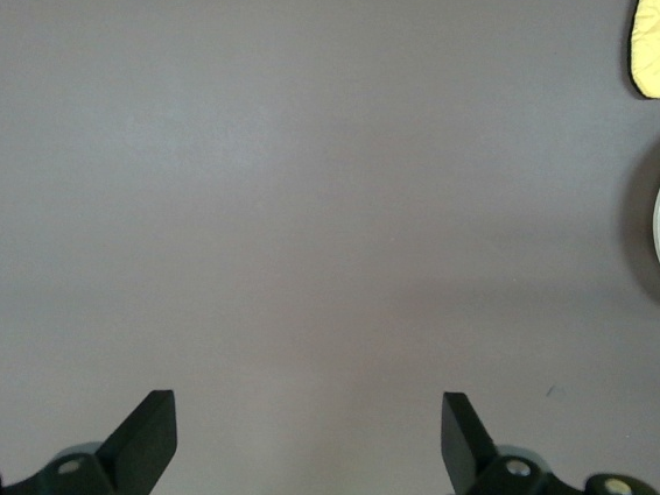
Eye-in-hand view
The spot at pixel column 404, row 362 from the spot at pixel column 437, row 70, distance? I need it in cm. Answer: 40.3 cm
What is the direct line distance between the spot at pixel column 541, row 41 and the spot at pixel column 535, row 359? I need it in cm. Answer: 43.2 cm
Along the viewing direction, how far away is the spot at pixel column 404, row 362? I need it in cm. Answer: 64.6 cm
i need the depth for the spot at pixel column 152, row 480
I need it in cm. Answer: 13.4 cm
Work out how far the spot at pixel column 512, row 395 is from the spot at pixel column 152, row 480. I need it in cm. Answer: 62.1 cm
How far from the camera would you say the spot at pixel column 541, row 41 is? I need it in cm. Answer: 57.6 cm
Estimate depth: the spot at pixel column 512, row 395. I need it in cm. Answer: 64.7 cm
